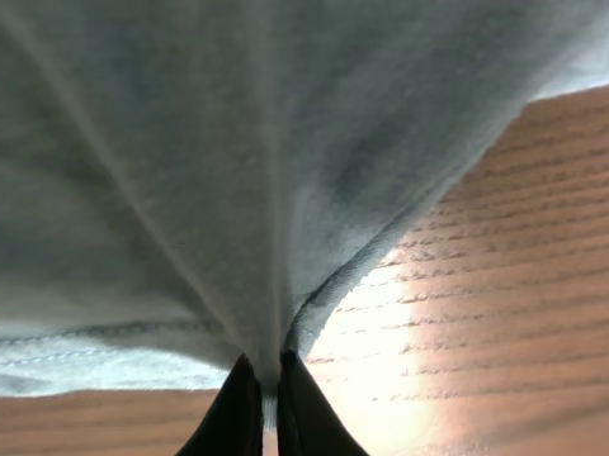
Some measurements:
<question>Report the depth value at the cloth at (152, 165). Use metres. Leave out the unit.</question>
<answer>0.074</answer>
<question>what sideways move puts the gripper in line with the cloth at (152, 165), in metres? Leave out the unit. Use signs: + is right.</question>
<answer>-0.020</answer>
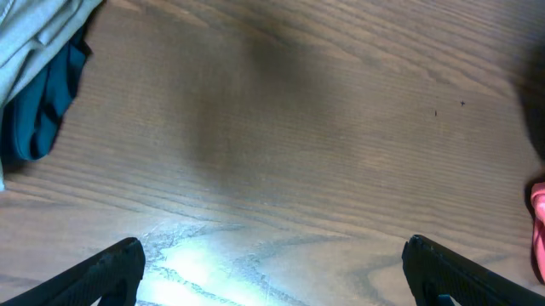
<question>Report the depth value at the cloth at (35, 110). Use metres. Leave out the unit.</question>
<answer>0.205</answer>
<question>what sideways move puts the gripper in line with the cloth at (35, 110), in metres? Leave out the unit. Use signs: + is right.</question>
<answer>-0.179</answer>
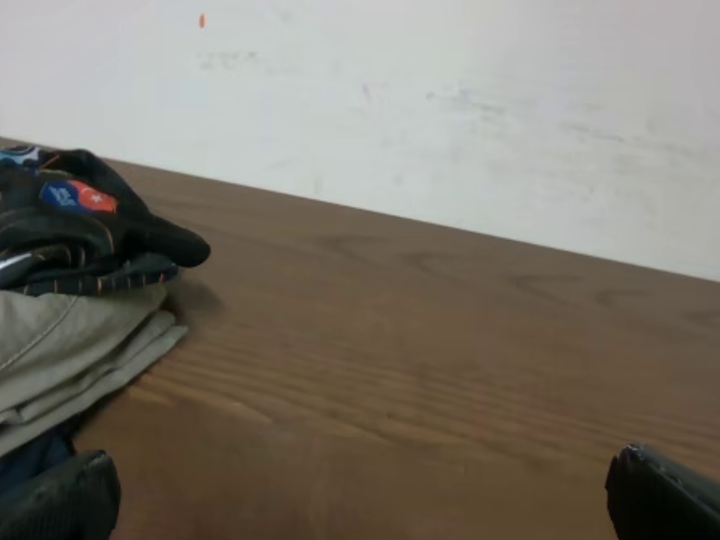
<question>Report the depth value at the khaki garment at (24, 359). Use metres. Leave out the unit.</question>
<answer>0.238</answer>
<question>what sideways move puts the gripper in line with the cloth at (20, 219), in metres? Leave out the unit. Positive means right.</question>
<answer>-0.175</answer>
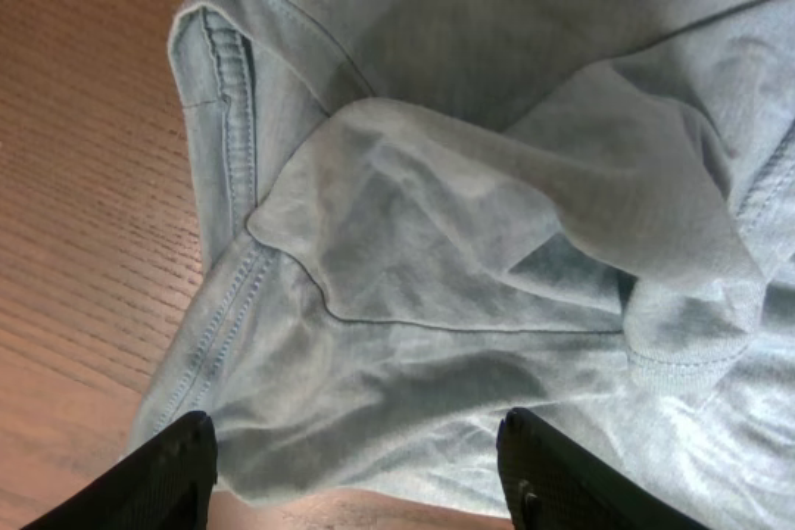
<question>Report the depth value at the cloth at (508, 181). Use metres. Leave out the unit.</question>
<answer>0.138</answer>
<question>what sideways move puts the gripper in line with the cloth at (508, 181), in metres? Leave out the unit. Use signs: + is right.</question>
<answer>+0.044</answer>
